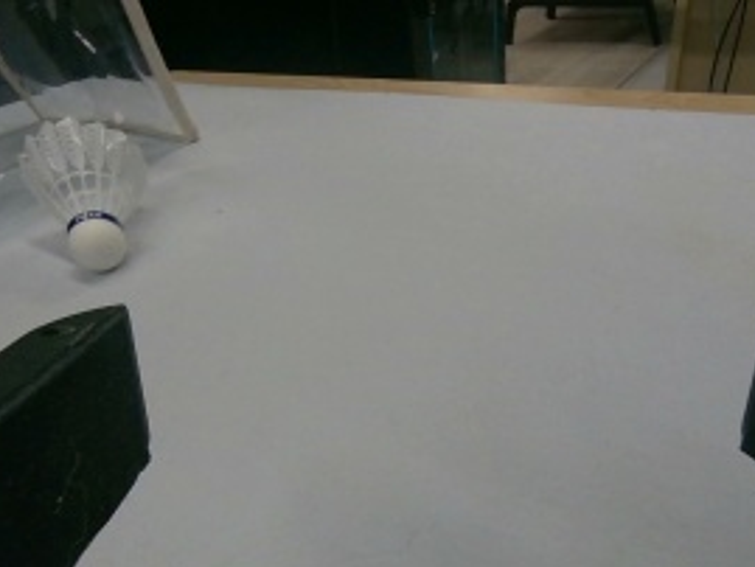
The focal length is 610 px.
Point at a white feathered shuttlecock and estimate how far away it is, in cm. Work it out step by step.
Position in the image: (79, 161)
Endpoints: (51, 212), (141, 156)
Size in the image = sqrt((141 - 51)^2 + (212 - 156)^2) = 106 px
Actual size ≈ 5.8 cm
Depth = focal length * actual size / size in the image = 610 * 5.8 / 106 = 33.4 cm
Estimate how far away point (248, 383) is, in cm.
22.2
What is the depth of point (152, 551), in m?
0.169
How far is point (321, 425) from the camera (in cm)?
20.0
